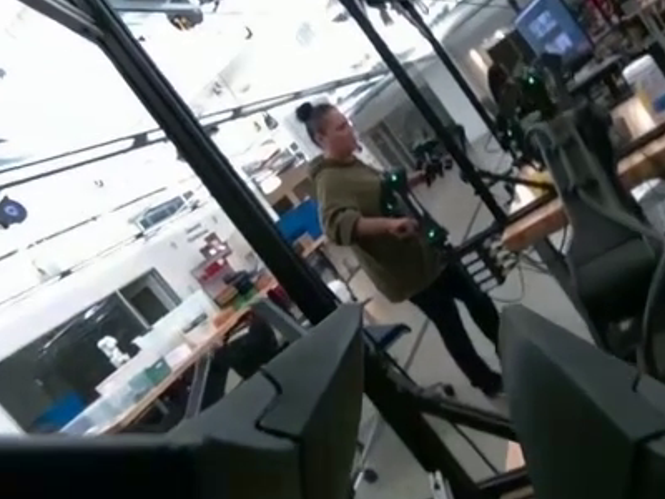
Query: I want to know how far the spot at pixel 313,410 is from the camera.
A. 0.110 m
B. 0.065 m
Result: B. 0.065 m
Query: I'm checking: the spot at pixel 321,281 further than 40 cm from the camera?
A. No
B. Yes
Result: B. Yes
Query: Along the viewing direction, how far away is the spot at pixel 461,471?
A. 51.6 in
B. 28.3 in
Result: B. 28.3 in
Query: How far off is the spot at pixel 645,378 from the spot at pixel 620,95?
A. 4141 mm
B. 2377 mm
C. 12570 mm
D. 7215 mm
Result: B. 2377 mm
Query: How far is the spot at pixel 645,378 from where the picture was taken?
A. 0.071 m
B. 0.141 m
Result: A. 0.071 m
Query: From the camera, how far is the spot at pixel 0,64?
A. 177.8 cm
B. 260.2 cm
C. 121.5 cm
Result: B. 260.2 cm
